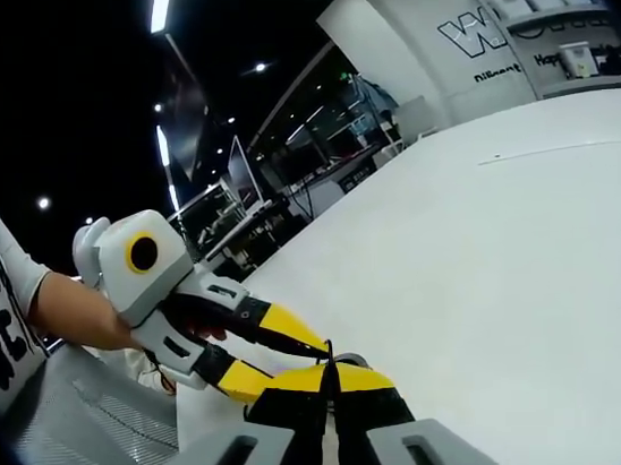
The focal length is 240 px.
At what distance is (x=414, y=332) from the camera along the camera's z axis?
0.14 m

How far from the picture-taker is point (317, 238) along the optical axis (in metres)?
0.51

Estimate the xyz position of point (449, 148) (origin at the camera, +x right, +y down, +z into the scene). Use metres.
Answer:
(0.362, -0.231, 0.531)

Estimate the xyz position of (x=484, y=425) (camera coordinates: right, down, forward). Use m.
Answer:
(0.078, 0.086, 0.058)

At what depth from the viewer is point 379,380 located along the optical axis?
0.08m

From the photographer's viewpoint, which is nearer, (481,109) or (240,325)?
(240,325)

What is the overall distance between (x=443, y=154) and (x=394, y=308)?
1.628ft

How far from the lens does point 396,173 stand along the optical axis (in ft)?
2.02

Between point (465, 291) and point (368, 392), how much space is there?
0.390ft

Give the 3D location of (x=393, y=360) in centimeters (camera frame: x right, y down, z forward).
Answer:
(5.4, 8.3, 13.4)

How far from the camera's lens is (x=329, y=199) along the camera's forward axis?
2166mm

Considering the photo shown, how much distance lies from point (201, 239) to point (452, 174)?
3693mm

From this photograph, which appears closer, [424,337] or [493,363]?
[493,363]

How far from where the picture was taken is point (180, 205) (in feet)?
13.12

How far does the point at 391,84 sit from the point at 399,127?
48.1 cm

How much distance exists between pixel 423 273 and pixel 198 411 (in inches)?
11.07

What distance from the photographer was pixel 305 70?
125.90 inches

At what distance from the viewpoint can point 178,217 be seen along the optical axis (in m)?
3.93

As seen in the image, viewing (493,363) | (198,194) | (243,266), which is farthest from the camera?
(198,194)

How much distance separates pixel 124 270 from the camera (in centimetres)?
12.2

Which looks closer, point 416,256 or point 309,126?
point 416,256

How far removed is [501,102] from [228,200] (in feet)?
13.13

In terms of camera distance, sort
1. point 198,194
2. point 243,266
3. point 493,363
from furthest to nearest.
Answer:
point 198,194 > point 243,266 > point 493,363
